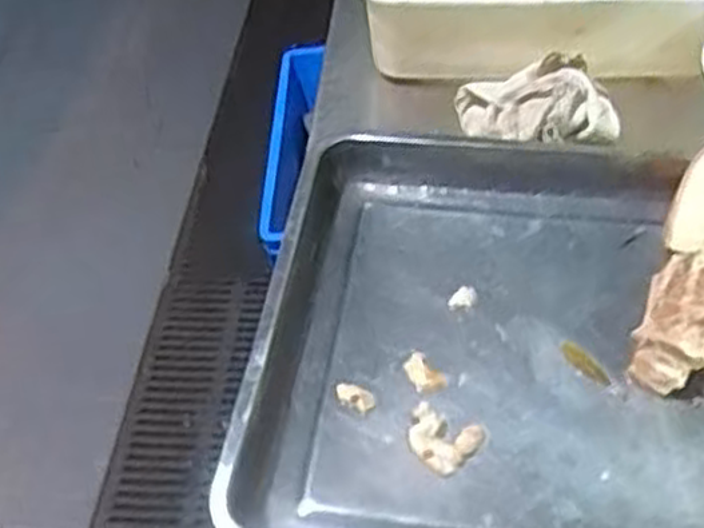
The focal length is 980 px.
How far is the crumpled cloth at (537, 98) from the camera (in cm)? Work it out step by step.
Edges: (453, 105), (615, 108)
Physical size ≈ 15.5 cm
Size in the image = √((615 - 453)² + (108 - 105)²) = 162 px
Distance from the camera = focal length × physical size / size in the image = 980 × 15.5 / 162 = 93.8 cm
